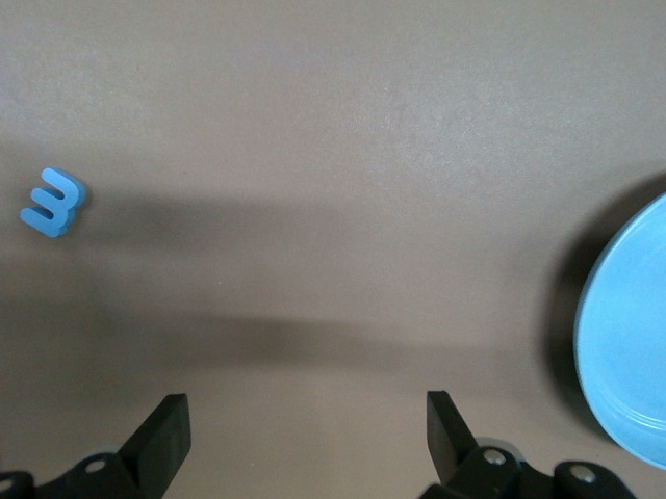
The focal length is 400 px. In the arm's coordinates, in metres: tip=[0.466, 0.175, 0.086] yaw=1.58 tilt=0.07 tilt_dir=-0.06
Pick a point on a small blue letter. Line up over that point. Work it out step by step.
Small blue letter: at (52, 217)
Where the gripper would land: (317, 318)
Offset right in the image: about -0.155 m
Offset up in the image: about 0.066 m
Image right, in the arm's axes = (cos(yaw), sin(yaw)) = (cos(1.58), sin(1.58)) = (-0.009, 1.000)
Image up, in the arm's axes = (-sin(yaw), cos(yaw)) = (-1.000, -0.009)
Move = offset right * image right + offset up * image up = -0.155 * (-0.009, 1.000) + 0.066 * (-1.000, -0.009) = (-0.065, -0.156) m
Target = tip + move = (0.466, 0.175) + (-0.065, -0.156) = (0.401, 0.019) m
Length of the move = sqrt((-0.065)^2 + (-0.156)^2) = 0.169 m
Lined up before moving (within 0.02 m)? 0.169 >= 0.02, so no
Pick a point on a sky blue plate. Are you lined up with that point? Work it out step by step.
Sky blue plate: at (620, 321)
Where the gripper would land: (317, 318)
Offset right in the image: about 0.190 m
Offset up in the image: about -0.002 m
Image right, in the arm's axes = (cos(yaw), sin(yaw)) = (cos(1.58), sin(1.58)) = (-0.009, 1.000)
Image up, in the arm's axes = (-sin(yaw), cos(yaw)) = (-1.000, -0.009)
Move = offset right * image right + offset up * image up = 0.190 * (-0.009, 1.000) + (-0.002) * (-1.000, -0.009) = (0.000, 0.190) m
Target = tip + move = (0.466, 0.175) + (0.000, 0.190) = (0.466, 0.365) m
Length of the move = sqrt(0.000^2 + 0.190^2) = 0.190 m
Lined up (within 0.02 m)? 0.190 >= 0.02, so no
